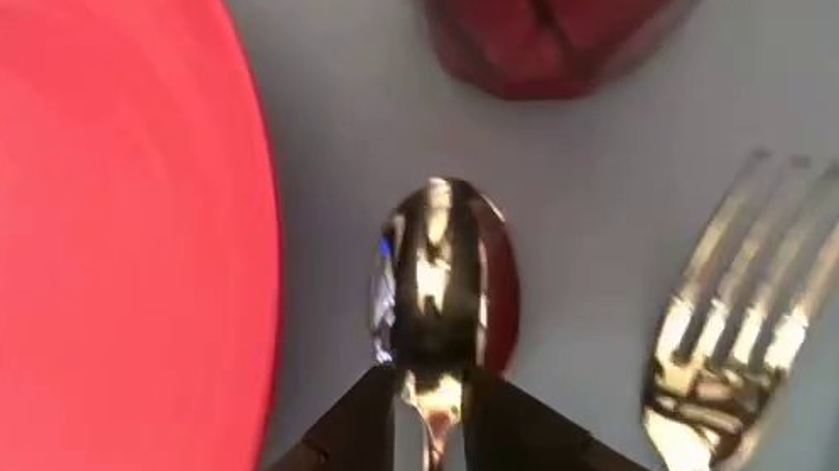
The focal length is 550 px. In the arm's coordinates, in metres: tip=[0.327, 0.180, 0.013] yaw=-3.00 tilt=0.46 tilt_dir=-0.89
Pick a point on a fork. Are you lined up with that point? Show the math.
Fork: pixel (736, 313)
Spot straight below the gripper: (442, 385)
Error right in the image ≈ 0.064 m
Error up in the image ≈ 0.016 m
Image right, in the arm's axes = (cos(yaw), sin(yaw)) = (cos(-3.00), sin(-3.00)) = (-0.990, -0.141)
Image up, in the arm's axes = (-sin(yaw), cos(yaw)) = (0.141, -0.990)
Move = error right * image right + error up * image up = 0.064 * (-0.990, -0.141) + 0.016 * (0.141, -0.990) = (-0.061, -0.025) m
Target = tip + move = (0.327, 0.180) + (-0.061, -0.025) = (0.266, 0.155) m
Distance to move = sqrt((-0.061)^2 + (-0.025)^2) = 0.066 m
Lined up (within 0.02 m)? 0.066 >= 0.02, so no
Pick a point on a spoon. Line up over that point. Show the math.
Spoon: pixel (438, 269)
Spot straight below the gripper: (442, 385)
Error right in the image ≈ -0.001 m
Error up in the image ≈ 0.025 m
Image right, in the arm's axes = (cos(yaw), sin(yaw)) = (cos(-3.00), sin(-3.00)) = (-0.990, -0.141)
Image up, in the arm's axes = (-sin(yaw), cos(yaw)) = (0.141, -0.990)
Move = error right * image right + error up * image up = -0.001 * (-0.990, -0.141) + 0.025 * (0.141, -0.990) = (0.005, -0.025) m
Target = tip + move = (0.327, 0.180) + (0.005, -0.025) = (0.332, 0.155) m
Distance to move = sqrt(0.005^2 + (-0.025)^2) = 0.025 m
Lined up to begin with (within 0.02 m)? 0.025 >= 0.02, so no
